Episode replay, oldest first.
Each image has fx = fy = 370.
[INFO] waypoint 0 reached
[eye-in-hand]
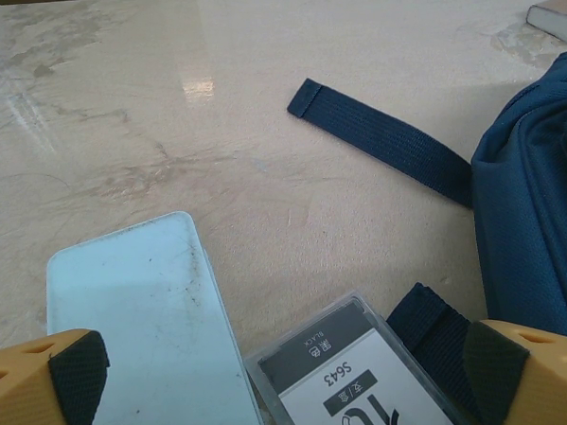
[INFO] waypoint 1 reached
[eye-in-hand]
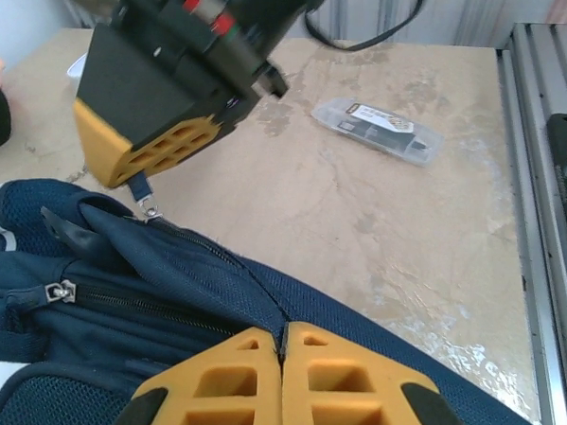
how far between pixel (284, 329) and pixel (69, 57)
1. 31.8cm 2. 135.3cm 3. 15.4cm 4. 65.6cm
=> 4.
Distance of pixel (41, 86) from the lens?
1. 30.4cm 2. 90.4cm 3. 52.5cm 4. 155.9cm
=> 3.
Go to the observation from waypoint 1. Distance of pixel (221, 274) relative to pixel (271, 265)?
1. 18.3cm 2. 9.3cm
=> 1.
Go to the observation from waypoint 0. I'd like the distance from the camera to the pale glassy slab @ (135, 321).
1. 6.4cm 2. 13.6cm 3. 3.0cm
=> 2.
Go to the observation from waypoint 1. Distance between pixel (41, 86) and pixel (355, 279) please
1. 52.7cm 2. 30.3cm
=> 1.
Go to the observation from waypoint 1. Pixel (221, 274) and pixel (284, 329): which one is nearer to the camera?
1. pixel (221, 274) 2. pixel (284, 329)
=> 2.
